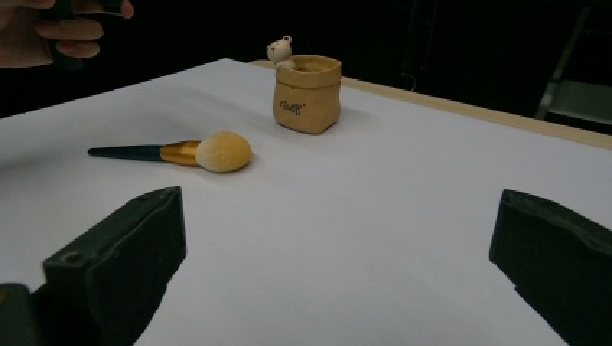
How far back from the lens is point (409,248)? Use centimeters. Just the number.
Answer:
23.5
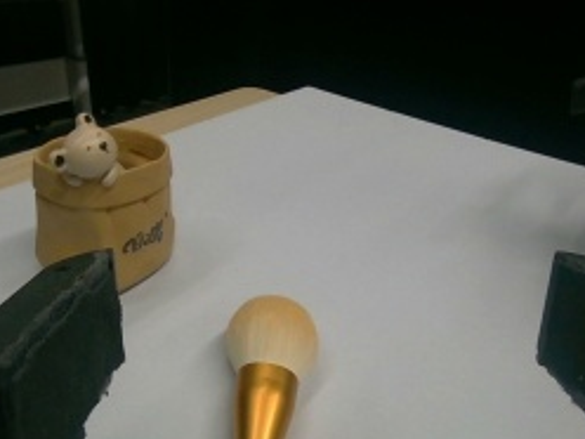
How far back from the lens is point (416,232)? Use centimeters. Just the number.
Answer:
40.8
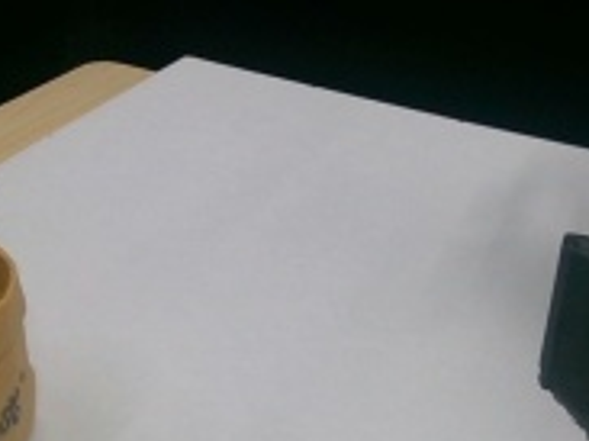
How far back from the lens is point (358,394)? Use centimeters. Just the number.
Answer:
31.6
